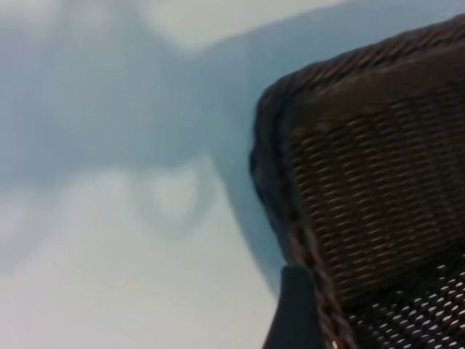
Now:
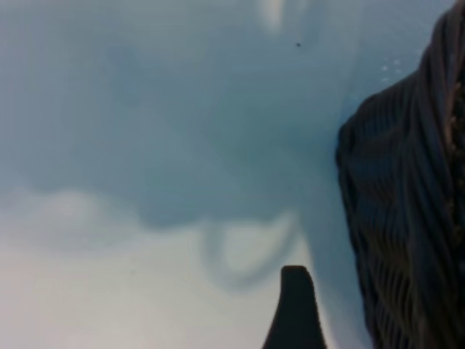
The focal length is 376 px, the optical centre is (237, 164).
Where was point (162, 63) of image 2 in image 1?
[119, 136]
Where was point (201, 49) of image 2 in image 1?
[142, 122]
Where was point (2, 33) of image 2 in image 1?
[19, 137]
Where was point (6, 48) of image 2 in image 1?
[23, 146]
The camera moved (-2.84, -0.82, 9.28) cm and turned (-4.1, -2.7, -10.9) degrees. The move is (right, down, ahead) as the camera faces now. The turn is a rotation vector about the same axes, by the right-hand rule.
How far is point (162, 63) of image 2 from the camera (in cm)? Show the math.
Match in image 1: (119, 136)
Lens distortion: small
With the camera's turn undone = (119, 136) rotated by (4.1, 2.7, 10.9) degrees = (147, 89)
Parallax in y = 89 − 63 = 26 px
Pixels from centre = 89 − 164 = -75 px
Depth = (focal length × move down − pixels from centre × move ahead) ÷ parallax = (376 × (-0.82) − (-75) × 9.28) ÷ 26 = (-308.32 − (-696)) ÷ 26 = 387.68 ÷ 26 = 14.9 cm
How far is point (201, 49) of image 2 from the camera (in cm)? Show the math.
Match in image 1: (142, 122)
Lens distortion: small
With the camera's turn undone = (142, 122) rotated by (4.1, 2.7, 10.9) degrees = (172, 80)
Parallax in y = 80 − 49 = 31 px
Pixels from centre = 80 − 164 = -84 px
Depth = (focal length × move down − pixels from centre × move ahead) ÷ parallax = (376 × (-0.82) − (-84) × 9.28) ÷ 31 = (-308.32 − (-779.52)) ÷ 31 = 471.2 ÷ 31 = 15.2 cm
